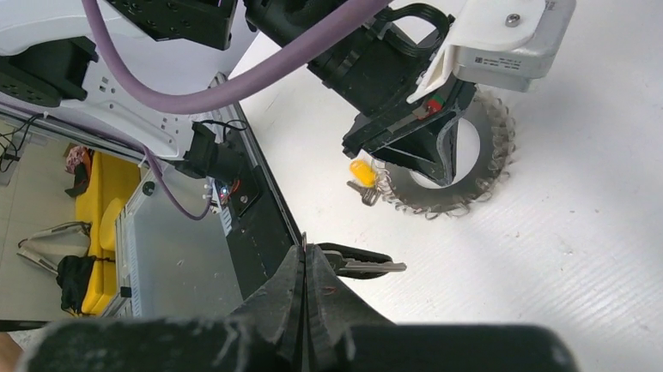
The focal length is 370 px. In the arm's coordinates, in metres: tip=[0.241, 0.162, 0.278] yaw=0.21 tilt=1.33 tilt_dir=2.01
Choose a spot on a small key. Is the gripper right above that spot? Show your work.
Small key: pixel (370, 193)
Where the gripper would land: (355, 265)
Offset right in the image: about -0.140 m, ignoring height (the point only appears right of the landing spot because of the viewpoint)
Offset up in the image: about 0.148 m
Image right, in the arm's axes = (cos(yaw), sin(yaw)) = (cos(0.21), sin(0.21)) = (0.978, 0.208)
Image up, in the arm's axes = (-sin(yaw), cos(yaw)) = (-0.208, 0.978)
Move = offset right * image right + offset up * image up = -0.140 * (0.978, 0.208) + 0.148 * (-0.208, 0.978) = (-0.168, 0.116) m
Goal = tip + move = (0.241, 0.162) + (-0.168, 0.116) = (0.073, 0.278) m
Length of the move = sqrt((-0.168)^2 + 0.116^2) = 0.204 m
Lined up (within 0.02 m)? 0.204 >= 0.02, so no
